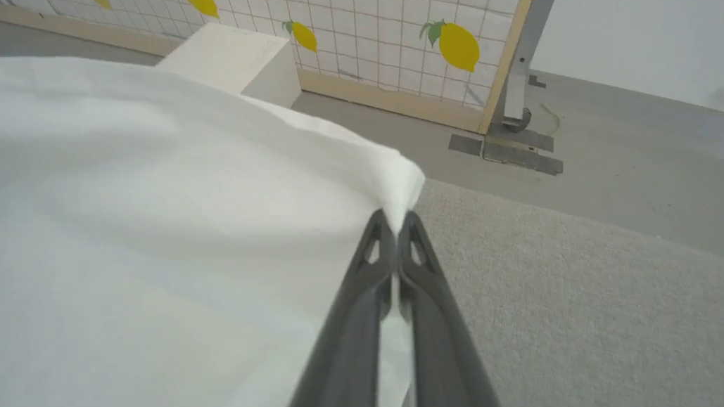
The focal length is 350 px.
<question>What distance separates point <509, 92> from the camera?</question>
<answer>74.3 centimetres or so.</answer>
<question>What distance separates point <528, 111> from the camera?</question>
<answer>75.1 centimetres or so.</answer>
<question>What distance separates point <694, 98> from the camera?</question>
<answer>68.1 centimetres or so.</answer>
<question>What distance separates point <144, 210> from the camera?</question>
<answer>21.2 centimetres or so.</answer>
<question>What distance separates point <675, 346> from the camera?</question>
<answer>19.7 centimetres or so.</answer>
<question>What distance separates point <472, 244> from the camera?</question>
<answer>24.0 centimetres or so.</answer>
